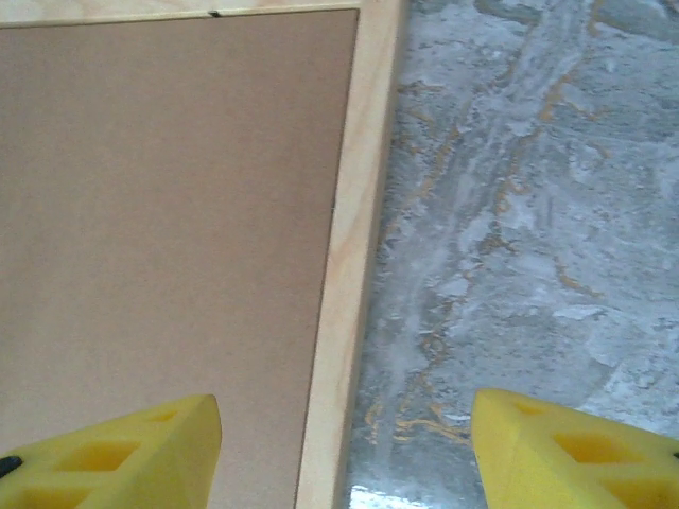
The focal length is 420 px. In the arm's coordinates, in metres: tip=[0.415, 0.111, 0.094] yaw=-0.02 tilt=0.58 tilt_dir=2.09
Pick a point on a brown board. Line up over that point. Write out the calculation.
Brown board: at (171, 147)
Where the gripper would land: (405, 352)
Error right in the picture: about -0.108 m
Error up in the picture: about 0.094 m
Picture right, in the arm's axes = (cos(yaw), sin(yaw)) = (cos(-0.02), sin(-0.02)) = (1.000, -0.020)
Picture up, in the arm's axes = (-sin(yaw), cos(yaw)) = (0.020, 1.000)
Move = error right * picture right + error up * picture up = -0.108 * (1.000, -0.020) + 0.094 * (0.020, 1.000) = (-0.106, 0.096) m
New position = tip + move = (0.415, 0.111) + (-0.106, 0.096) = (0.309, 0.207) m
Distance to move = sqrt((-0.106)^2 + 0.096^2) = 0.143 m
Lined up already (within 0.02 m)? 0.143 >= 0.02, so no
